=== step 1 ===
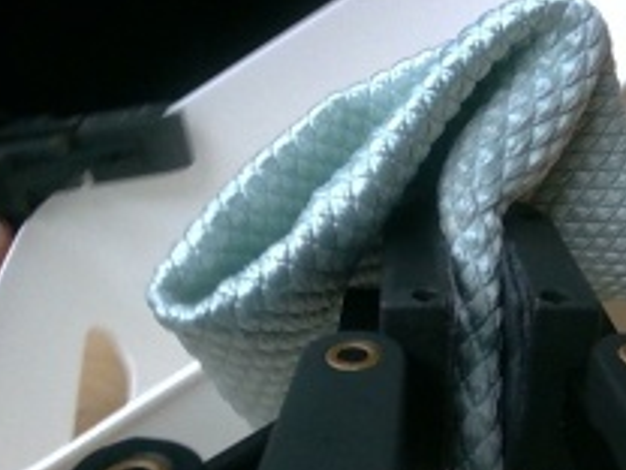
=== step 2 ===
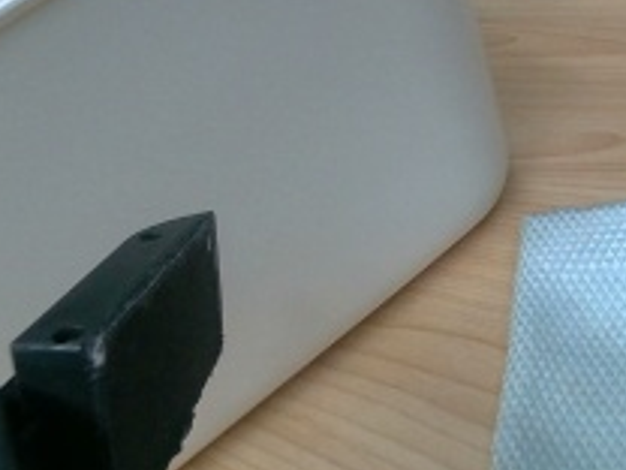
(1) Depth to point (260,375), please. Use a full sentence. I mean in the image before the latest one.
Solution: Measured from the camera, point (260,375) is 103 millimeters away.
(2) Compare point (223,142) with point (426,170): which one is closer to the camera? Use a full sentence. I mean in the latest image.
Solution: When point (223,142) and point (426,170) are compared by distance to the camera, the closer is point (223,142).
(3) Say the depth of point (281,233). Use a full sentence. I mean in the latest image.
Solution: The distance between the camera and point (281,233) comes out to 186 millimeters.
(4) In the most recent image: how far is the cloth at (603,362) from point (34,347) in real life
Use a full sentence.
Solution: The real-world distance between point (34,347) and the cloth at (603,362) is approximately 163 millimeters.
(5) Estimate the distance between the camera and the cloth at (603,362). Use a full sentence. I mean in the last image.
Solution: By my estimate, the cloth at (603,362) is 184 millimeters from the camera.
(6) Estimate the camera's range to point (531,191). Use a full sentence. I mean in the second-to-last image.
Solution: The image puts point (531,191) at a depth of 101 millimeters.
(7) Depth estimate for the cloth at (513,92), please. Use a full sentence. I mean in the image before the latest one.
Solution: Along the camera's viewing axis, the cloth at (513,92) is 93 millimeters out.
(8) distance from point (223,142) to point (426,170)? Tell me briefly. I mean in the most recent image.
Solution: Straight-line distance, point (223,142) to point (426,170): 65 millimeters.
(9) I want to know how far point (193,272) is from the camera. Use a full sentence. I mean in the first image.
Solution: Point (193,272) lies at roughly 106 millimeters from the camera.
